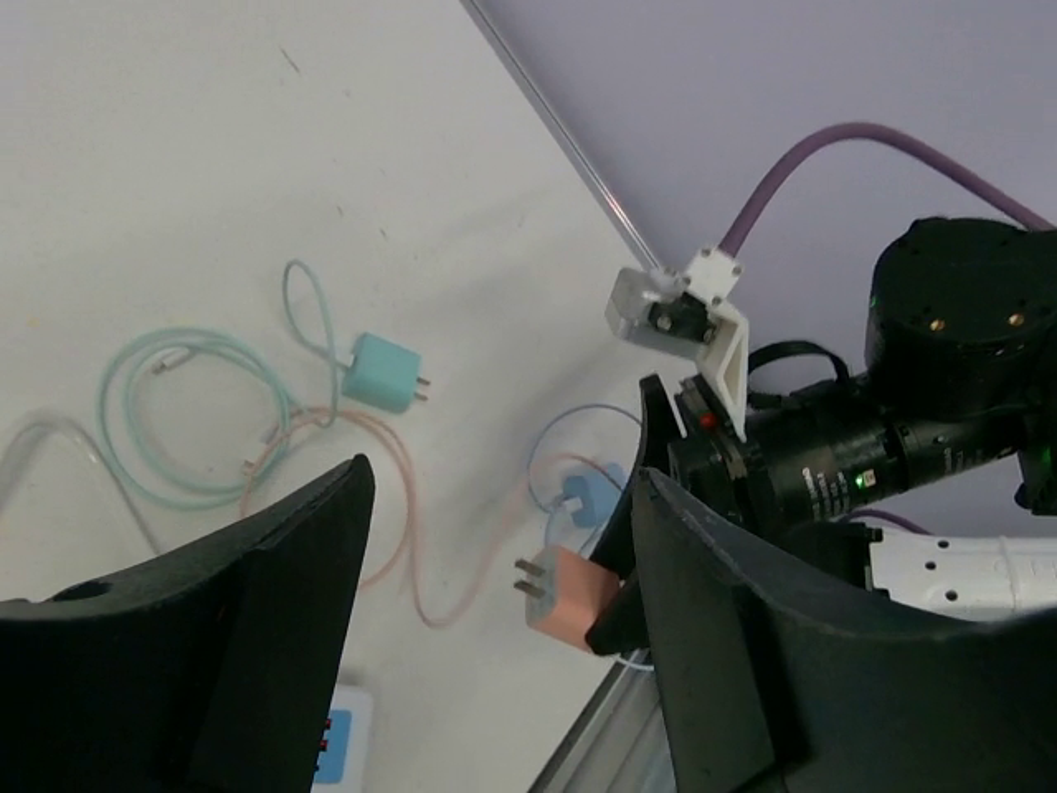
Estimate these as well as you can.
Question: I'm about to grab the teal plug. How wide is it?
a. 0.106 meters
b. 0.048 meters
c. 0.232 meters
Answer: b.

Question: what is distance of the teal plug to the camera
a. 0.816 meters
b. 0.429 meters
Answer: b.

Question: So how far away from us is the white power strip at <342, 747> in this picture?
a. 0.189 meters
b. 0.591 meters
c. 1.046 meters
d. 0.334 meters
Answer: d.

